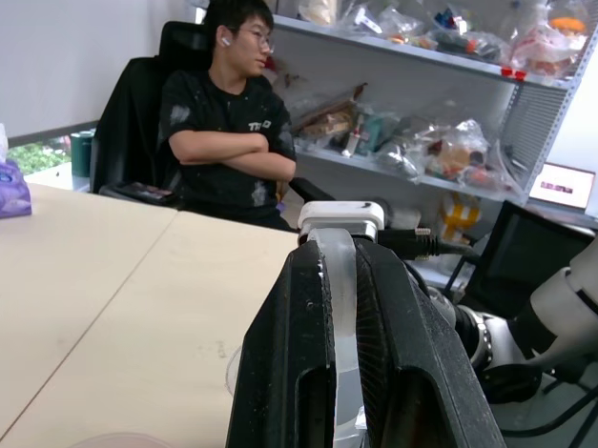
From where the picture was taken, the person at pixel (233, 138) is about 1084 mm away.
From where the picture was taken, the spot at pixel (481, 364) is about 319 mm away.
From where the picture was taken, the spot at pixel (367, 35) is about 1382 mm away.
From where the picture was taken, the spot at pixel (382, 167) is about 1549 mm away.
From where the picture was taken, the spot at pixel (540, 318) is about 313 mm away.
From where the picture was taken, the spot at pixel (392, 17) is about 1392 mm away.
